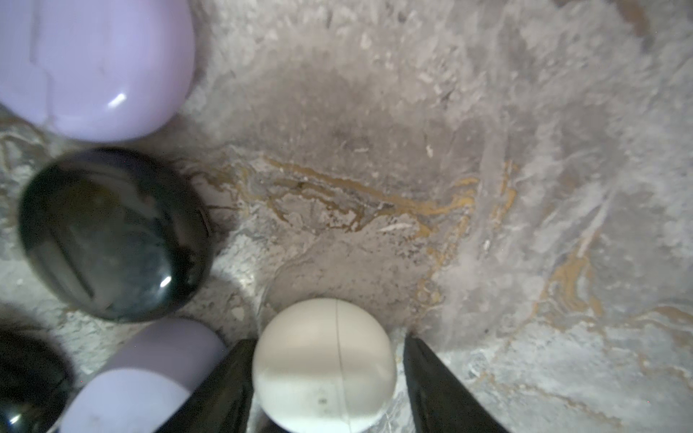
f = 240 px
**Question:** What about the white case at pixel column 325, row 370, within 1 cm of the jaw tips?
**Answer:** No.

